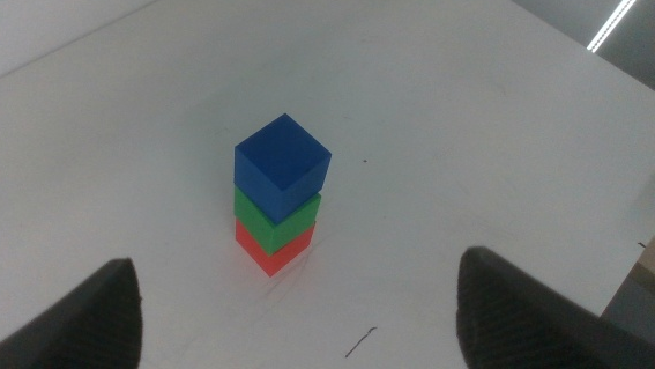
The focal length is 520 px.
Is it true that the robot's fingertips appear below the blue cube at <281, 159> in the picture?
Yes.
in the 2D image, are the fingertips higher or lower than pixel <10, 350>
Higher.
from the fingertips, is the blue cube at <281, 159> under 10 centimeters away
No.
